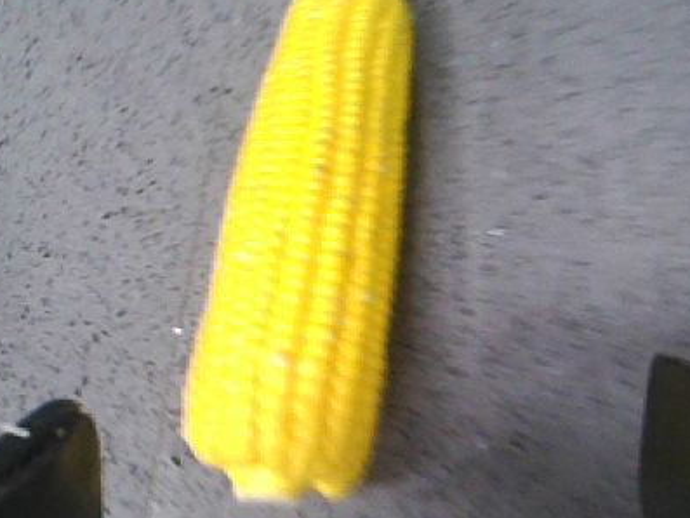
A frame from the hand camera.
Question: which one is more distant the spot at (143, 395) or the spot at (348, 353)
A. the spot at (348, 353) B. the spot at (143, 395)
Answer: B. the spot at (143, 395)

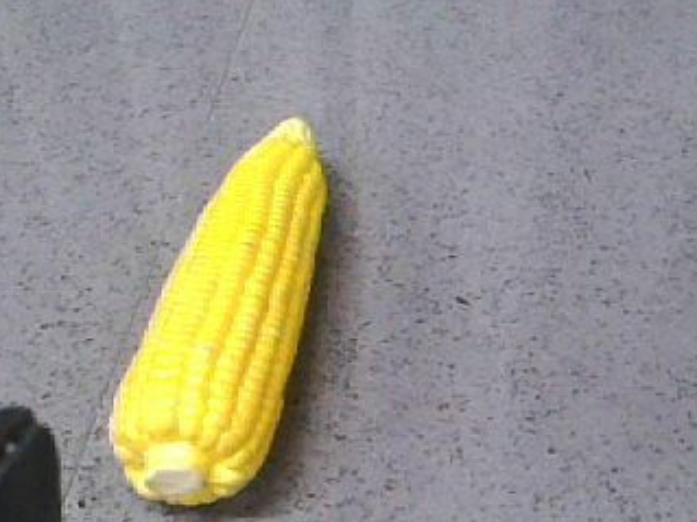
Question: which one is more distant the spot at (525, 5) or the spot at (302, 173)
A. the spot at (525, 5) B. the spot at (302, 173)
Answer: A. the spot at (525, 5)

